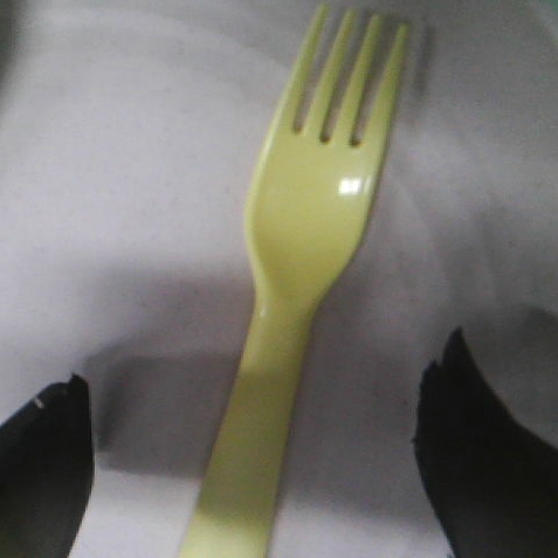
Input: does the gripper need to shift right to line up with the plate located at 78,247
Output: no
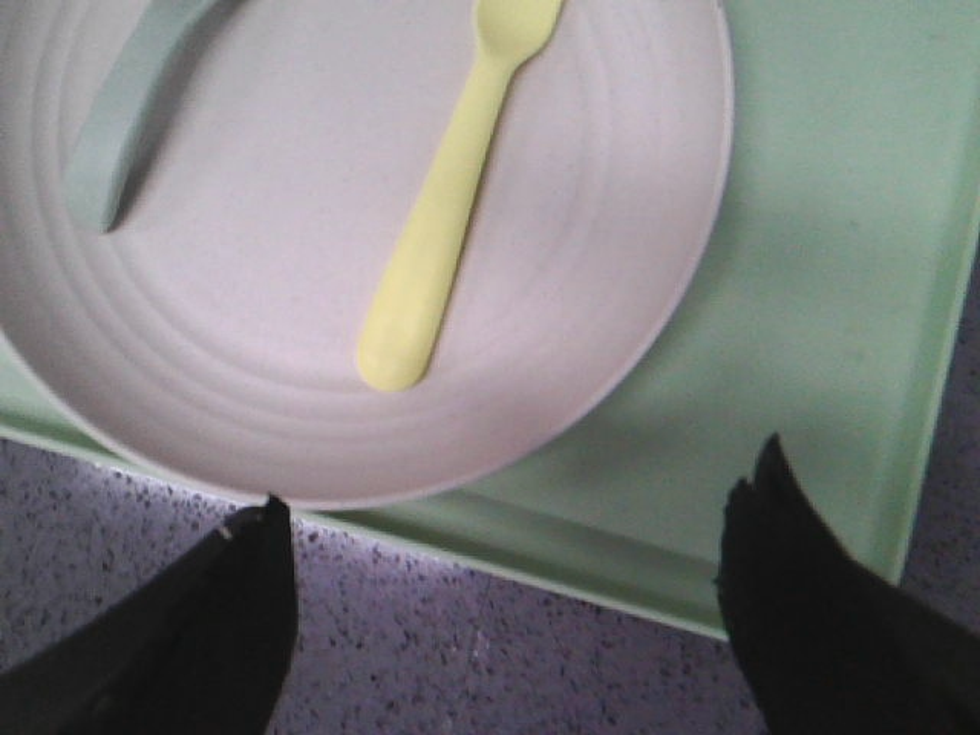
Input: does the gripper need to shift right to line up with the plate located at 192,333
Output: no
